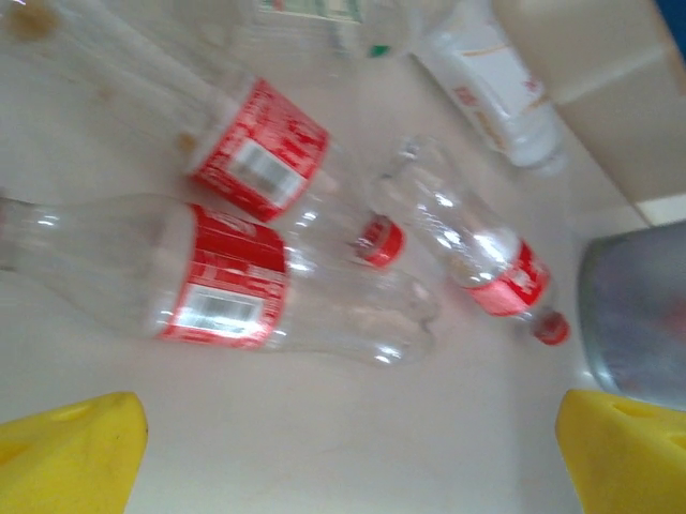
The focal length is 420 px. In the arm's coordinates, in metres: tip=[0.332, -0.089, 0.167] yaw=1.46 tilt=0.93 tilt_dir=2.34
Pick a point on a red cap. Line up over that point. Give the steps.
Red cap: at (553, 331)
Going straight down, the gripper lands at: (153, 378)
Gap right in the image ≈ 0.322 m
Gap up in the image ≈ 0.027 m
Image right, in the arm's axes = (cos(yaw), sin(yaw)) = (cos(1.46), sin(1.46)) = (0.111, 0.994)
Image up, in the arm's axes = (-sin(yaw), cos(yaw)) = (-0.994, 0.111)
Move = gap right * image right + gap up * image up = 0.322 * (0.111, 0.994) + 0.027 * (-0.994, 0.111) = (0.009, 0.323) m
Goal = tip + move = (0.332, -0.089) + (0.009, 0.323) = (0.341, 0.234) m
Length of the move = sqrt(0.009^2 + 0.323^2) = 0.323 m
Lined up already (within 0.02 m)? 0.323 >= 0.02, so no
